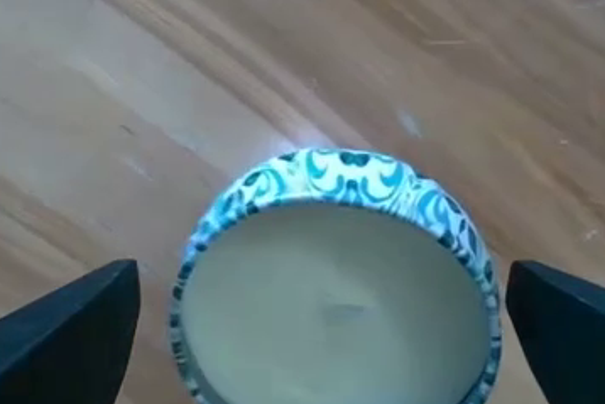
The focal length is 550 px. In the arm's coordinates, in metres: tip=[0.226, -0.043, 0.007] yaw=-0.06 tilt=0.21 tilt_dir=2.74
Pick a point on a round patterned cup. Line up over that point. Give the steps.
Round patterned cup: pixel (345, 178)
Spot straight below the gripper: (337, 280)
Gap right in the picture ≈ 0.001 m
Gap up in the picture ≈ 0.022 m
Picture right, in the arm's axes = (cos(yaw), sin(yaw)) = (cos(-0.06), sin(-0.06)) = (0.998, -0.060)
Picture up, in the arm's axes = (-sin(yaw), cos(yaw)) = (0.060, 0.998)
Move = gap right · picture right + gap up · picture up = 0.001 · (0.998, -0.060) + 0.022 · (0.060, 0.998) = (0.002, 0.022) m
New position = tip + move = (0.226, -0.043) + (0.002, 0.022) = (0.228, -0.021) m
Length of the move = √(0.002² + 0.022²) = 0.022 m
Already lined up (within 0.02 m)? 0.022 ≥ 0.02, so no
